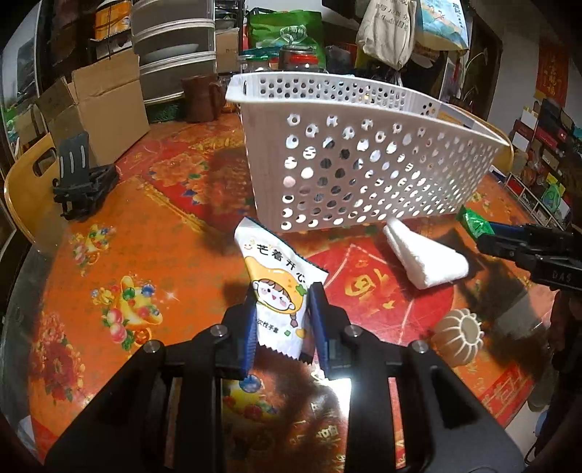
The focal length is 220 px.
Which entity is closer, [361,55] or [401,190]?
[401,190]

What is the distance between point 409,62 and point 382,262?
1124mm

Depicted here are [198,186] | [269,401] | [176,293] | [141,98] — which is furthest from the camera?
[141,98]

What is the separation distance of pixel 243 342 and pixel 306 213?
0.394 ft

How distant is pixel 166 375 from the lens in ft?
0.192

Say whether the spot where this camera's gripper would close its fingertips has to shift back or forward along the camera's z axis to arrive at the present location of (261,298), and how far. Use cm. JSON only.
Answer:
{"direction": "back", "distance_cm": 2.8}

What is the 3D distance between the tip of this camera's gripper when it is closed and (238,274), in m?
0.059

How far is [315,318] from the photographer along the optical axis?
0.099 meters

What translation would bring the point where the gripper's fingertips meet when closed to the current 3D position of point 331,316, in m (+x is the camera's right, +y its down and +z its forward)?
(0.020, 0.002, -0.040)

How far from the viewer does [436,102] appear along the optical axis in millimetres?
245

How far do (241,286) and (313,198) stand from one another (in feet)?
0.285

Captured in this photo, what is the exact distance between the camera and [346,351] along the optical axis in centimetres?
7.1

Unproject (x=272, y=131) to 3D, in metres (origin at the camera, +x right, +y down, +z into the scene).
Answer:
(-0.008, -0.057, 0.120)

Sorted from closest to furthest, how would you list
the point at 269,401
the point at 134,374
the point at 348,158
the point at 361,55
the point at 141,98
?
1. the point at 134,374
2. the point at 269,401
3. the point at 348,158
4. the point at 141,98
5. the point at 361,55

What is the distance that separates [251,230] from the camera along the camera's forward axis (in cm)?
12.4

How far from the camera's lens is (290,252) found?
0.421 feet

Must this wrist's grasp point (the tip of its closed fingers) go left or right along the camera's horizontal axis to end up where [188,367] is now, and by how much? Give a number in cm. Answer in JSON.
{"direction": "left", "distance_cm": 3.1}

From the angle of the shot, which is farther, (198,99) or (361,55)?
(361,55)

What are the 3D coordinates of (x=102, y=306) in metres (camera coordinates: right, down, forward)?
(-0.162, 0.066, 0.139)

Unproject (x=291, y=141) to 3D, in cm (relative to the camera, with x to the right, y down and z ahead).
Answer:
(0.3, -5.3, 12.6)

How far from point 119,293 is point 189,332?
0.262ft

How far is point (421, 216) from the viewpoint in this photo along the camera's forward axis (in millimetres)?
213

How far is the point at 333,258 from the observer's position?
0.191m

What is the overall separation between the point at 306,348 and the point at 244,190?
0.638 ft

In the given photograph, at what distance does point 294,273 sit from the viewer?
12.0 centimetres

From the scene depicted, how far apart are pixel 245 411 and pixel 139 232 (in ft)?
0.647

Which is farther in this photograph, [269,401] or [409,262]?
[409,262]
